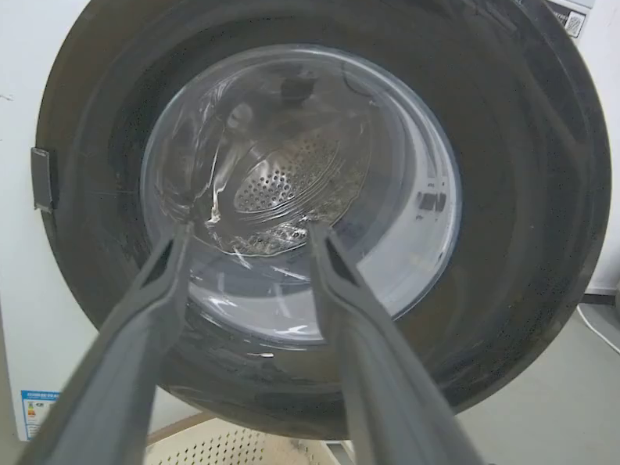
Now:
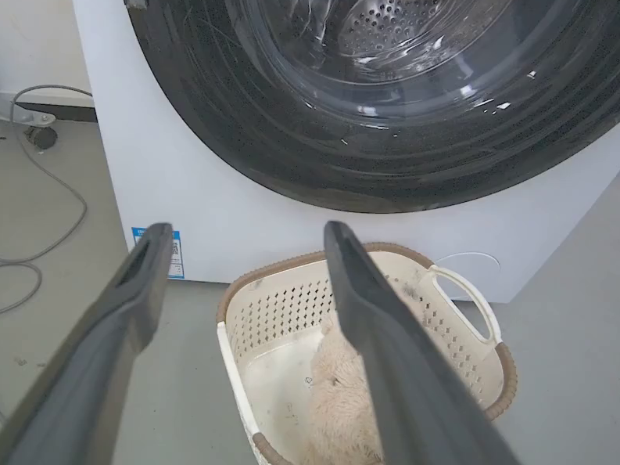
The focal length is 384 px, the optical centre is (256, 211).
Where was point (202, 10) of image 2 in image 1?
[106, 213]
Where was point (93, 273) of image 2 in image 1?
out of view
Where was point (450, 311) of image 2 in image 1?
[330, 461]
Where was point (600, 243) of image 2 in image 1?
hidden
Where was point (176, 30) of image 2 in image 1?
[81, 229]
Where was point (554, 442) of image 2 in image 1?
out of view
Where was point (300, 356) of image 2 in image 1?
out of view
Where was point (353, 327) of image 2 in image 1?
on the gripper
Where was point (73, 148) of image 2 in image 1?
out of view
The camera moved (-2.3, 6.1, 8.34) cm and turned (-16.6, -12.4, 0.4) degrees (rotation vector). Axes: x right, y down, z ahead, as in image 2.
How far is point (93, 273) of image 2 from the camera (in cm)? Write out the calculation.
Same point in image 1: out of view, so can't triangulate
Estimated depth: about 67.9 cm
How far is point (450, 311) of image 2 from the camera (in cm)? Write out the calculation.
Same point in image 1: (330, 461)
Lens distortion: small
Corrected for the turn = (330, 461) rotated by (16.6, 12.4, -0.4) degrees = (407, 334)
Disparity in x = 407 - 450 = -43 px
Pixels from centre = 407 - 256 = 151 px
Depth = (focal length * move right - pixels from centre * move ahead) / disparity = (384 * (-2.3) - 151 * 8.34) / (-43) = (-883.2 - 1259.34) / (-43) = -2142.54 / (-43) = 49.8 cm
